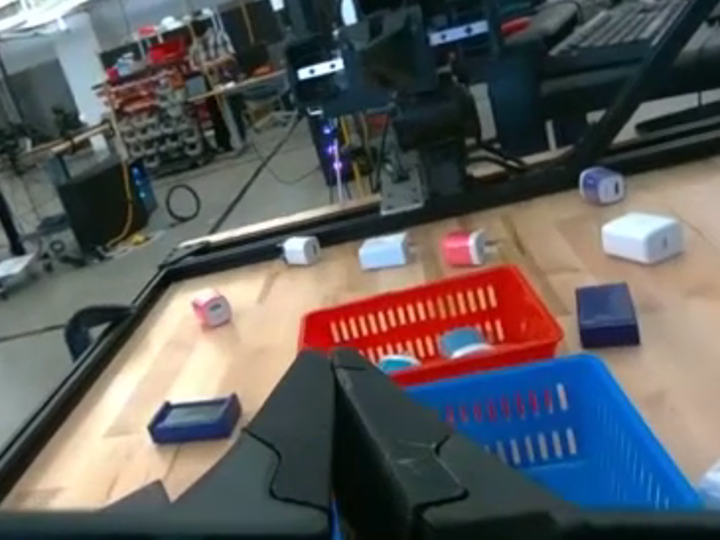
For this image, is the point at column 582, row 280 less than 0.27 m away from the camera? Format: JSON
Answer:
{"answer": false}
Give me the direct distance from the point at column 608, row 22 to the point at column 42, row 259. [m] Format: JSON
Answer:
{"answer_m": 4.04}
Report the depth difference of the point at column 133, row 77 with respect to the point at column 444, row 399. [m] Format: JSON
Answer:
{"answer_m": 4.36}
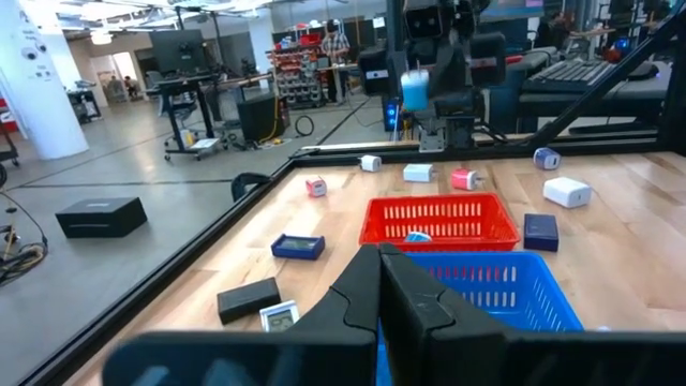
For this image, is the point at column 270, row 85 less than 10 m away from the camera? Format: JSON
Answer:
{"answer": true}
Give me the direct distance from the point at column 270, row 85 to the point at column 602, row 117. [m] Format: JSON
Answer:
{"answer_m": 4.64}
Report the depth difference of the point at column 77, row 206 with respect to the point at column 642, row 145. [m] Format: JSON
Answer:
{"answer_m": 2.03}
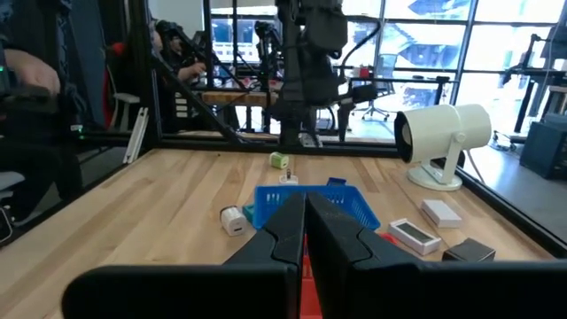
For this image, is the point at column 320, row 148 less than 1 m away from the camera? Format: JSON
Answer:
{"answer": true}
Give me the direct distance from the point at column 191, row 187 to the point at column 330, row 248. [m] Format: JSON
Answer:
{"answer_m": 0.51}
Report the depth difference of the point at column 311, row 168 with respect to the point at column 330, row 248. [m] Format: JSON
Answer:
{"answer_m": 0.57}
